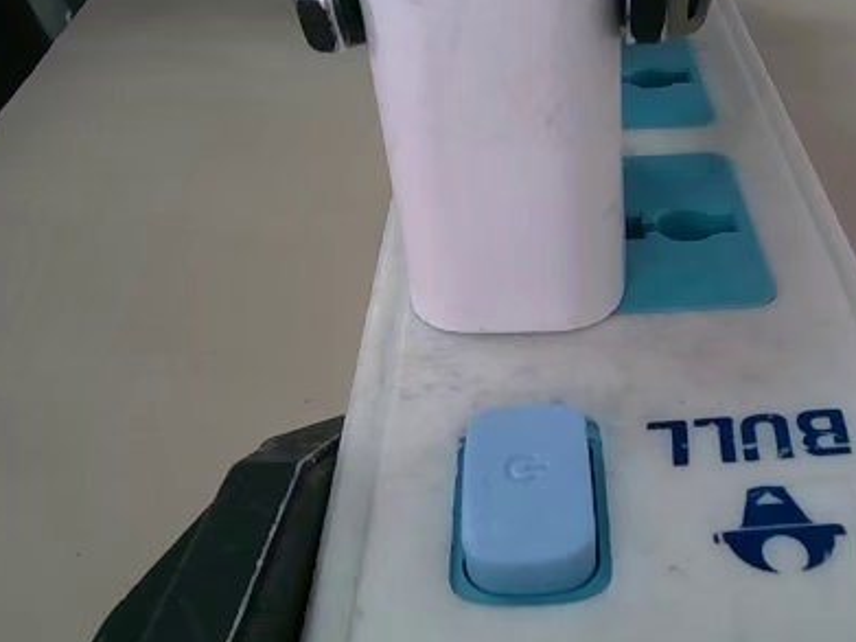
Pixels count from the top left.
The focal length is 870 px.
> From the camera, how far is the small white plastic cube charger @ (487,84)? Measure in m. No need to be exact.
0.08 m
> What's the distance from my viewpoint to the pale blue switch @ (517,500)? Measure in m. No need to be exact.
0.07 m
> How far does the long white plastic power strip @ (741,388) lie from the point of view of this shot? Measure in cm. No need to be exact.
9 cm
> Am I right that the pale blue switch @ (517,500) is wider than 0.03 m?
Nope
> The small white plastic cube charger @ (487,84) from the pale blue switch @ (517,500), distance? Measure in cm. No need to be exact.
4 cm
